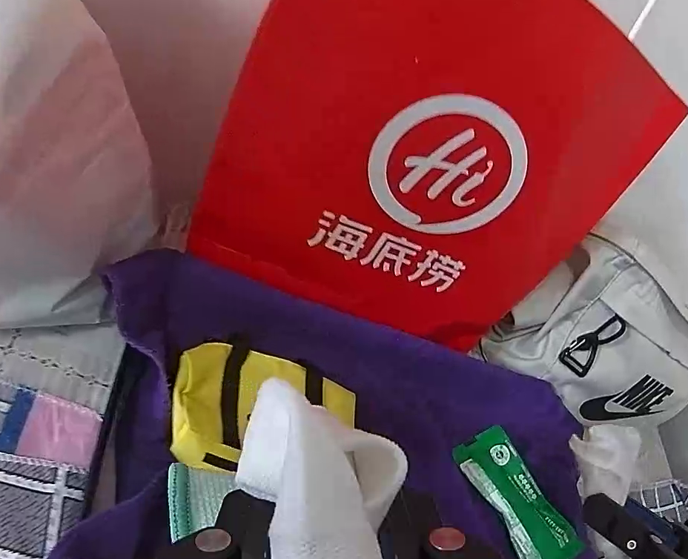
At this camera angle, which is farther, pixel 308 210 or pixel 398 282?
pixel 398 282

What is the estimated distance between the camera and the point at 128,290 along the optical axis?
0.217m

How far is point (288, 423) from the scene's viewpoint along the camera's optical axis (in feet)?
0.289

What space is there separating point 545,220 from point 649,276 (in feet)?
0.477

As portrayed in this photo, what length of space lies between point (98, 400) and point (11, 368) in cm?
5.5

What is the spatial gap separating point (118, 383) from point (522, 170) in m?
0.234

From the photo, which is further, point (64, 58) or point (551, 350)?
point (551, 350)

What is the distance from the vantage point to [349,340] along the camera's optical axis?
0.295 metres

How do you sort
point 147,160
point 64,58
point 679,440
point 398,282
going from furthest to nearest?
point 679,440 > point 398,282 > point 147,160 > point 64,58

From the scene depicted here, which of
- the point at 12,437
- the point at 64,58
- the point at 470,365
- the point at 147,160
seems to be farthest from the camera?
the point at 470,365

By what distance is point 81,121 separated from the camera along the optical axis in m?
0.158

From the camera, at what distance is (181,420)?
0.642 feet

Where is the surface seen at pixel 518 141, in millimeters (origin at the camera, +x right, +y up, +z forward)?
(90, 73, 217)

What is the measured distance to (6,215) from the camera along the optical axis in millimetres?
140

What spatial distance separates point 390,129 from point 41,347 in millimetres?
222

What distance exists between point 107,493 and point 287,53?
0.219m

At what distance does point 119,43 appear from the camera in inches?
10.03

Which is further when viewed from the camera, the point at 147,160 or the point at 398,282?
the point at 398,282

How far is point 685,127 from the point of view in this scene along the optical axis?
1.115 ft

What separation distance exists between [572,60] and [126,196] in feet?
0.769

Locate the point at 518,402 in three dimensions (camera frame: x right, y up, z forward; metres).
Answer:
(0.143, -0.096, 0.342)

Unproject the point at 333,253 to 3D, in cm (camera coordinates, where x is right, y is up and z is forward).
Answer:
(-0.6, 1.6, 27.0)

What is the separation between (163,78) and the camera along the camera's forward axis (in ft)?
0.908
